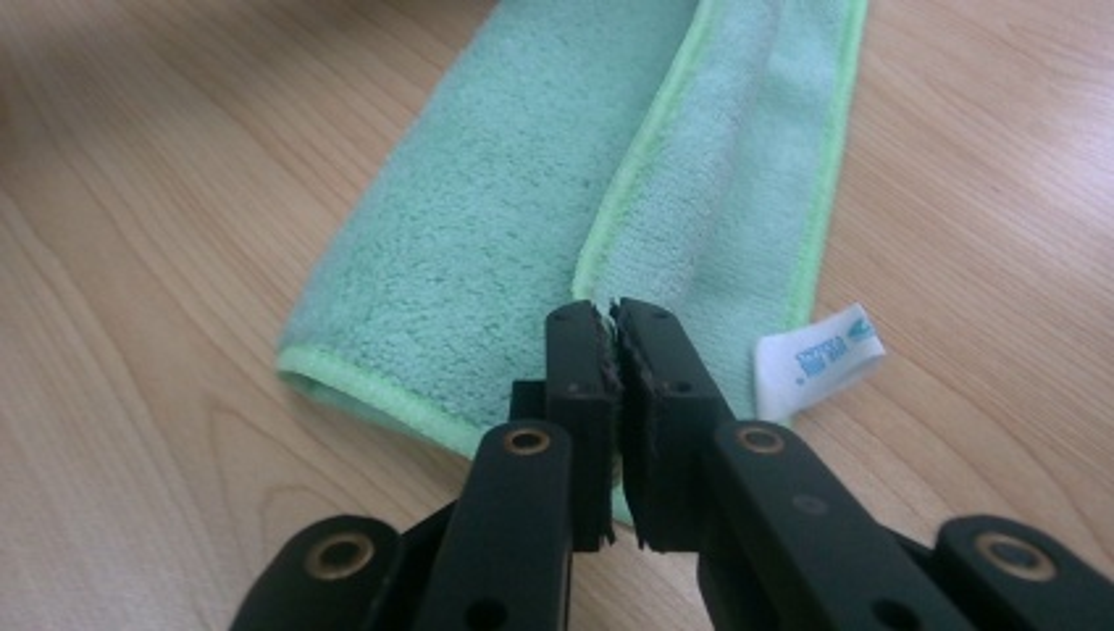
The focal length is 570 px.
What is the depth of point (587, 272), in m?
0.133
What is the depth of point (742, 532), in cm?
6.0
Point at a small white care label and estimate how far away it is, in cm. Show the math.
Pixel: (815, 356)
Edges: (793, 333), (829, 394)
Size in the image = √((829 − 793)² + (394 − 333)²) = 71 px
Real size ≈ 1.7 cm
Depth = focal length × real size ÷ size in the image = 570 × 1.7 ÷ 71 = 13.6 cm
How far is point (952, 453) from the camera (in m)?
0.138
